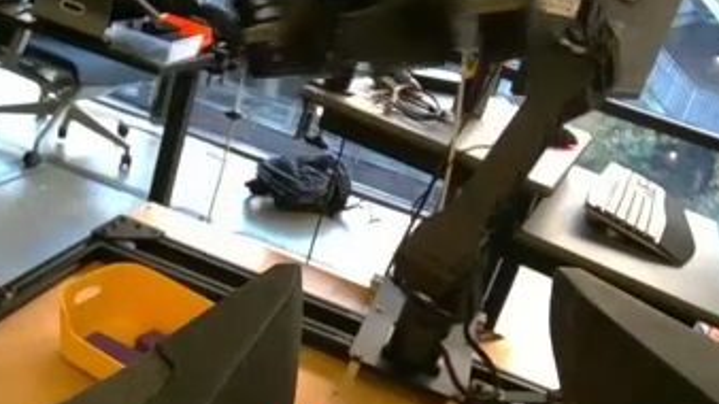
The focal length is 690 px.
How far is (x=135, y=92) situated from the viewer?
363.4 cm

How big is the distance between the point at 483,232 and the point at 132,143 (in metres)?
3.049

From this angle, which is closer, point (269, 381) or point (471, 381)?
point (269, 381)

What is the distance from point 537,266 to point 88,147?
9.203 feet

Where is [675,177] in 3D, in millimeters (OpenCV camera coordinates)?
(1541, -120, 3322)

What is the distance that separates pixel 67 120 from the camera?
3260mm

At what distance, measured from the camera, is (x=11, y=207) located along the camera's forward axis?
2638 mm

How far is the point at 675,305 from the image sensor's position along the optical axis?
100.8 cm

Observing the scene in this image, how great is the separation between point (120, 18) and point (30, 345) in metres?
1.608

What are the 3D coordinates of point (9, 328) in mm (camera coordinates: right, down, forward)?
(-312, 113, 617)

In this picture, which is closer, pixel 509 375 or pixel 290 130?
pixel 509 375

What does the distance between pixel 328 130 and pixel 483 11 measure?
0.785 meters

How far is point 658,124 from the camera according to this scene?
3.265 metres

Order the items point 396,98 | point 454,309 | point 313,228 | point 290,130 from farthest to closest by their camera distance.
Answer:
point 290,130 → point 313,228 → point 396,98 → point 454,309

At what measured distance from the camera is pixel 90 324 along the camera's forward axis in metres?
0.620

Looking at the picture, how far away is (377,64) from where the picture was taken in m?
0.440

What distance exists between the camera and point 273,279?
0.323 ft

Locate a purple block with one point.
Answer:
(141,345)
